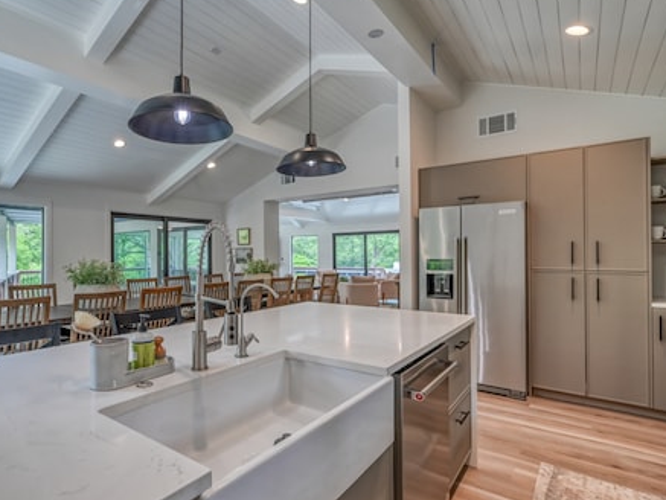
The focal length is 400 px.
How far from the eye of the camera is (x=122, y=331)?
221 cm

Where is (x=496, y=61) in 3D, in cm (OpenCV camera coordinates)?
(138, -165, 380)

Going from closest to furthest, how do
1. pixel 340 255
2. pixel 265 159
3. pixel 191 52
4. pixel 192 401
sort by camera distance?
pixel 192 401, pixel 191 52, pixel 265 159, pixel 340 255

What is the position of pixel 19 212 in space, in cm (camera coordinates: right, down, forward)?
(-462, -55, 526)

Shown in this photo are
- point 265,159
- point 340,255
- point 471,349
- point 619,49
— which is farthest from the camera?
point 340,255

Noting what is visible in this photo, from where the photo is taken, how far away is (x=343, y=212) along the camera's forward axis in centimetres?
1173

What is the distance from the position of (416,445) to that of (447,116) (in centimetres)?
396

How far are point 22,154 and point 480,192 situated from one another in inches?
201

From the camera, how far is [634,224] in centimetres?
353

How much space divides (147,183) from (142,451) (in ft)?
21.5

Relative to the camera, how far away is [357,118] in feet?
21.6

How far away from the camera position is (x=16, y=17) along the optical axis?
283 centimetres

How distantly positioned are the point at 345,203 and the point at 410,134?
705cm

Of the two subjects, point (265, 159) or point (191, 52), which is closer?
point (191, 52)

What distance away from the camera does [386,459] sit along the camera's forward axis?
1.38m

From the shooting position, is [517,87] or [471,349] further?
[517,87]

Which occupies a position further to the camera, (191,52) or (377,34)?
(191,52)

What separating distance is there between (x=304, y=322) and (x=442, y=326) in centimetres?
72

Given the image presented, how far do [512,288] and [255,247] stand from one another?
5.17m

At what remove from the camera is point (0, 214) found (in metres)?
5.12

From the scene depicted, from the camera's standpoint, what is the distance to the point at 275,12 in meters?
3.72

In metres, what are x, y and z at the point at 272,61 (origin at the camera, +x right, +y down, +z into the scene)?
(-0.73, -2.17, 4.59)

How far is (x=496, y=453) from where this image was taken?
2.75m
